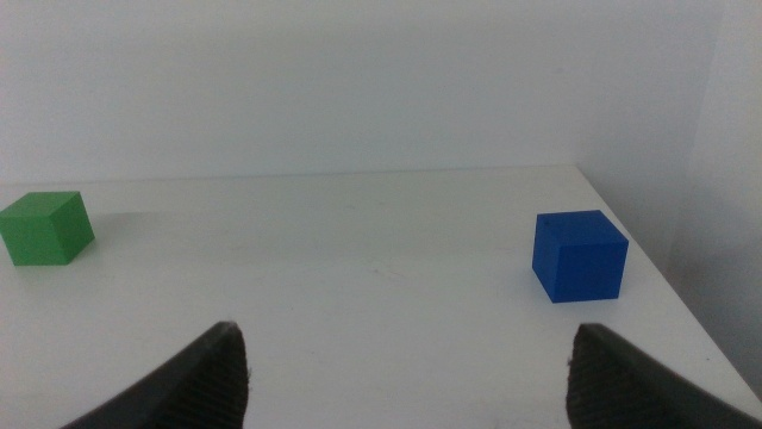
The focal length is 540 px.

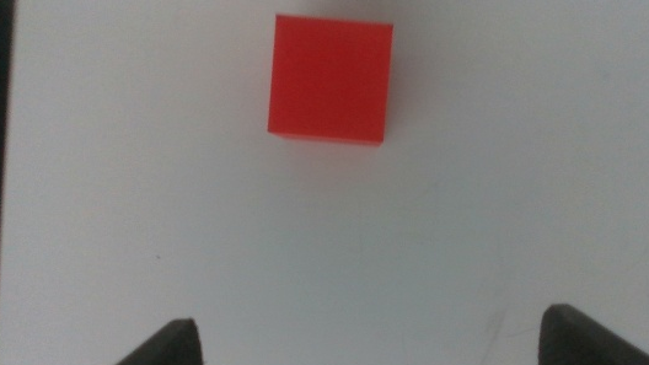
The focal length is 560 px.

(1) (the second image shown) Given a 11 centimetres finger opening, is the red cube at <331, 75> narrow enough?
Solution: Yes.
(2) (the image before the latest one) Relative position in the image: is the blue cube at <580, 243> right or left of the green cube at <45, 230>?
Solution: Right.
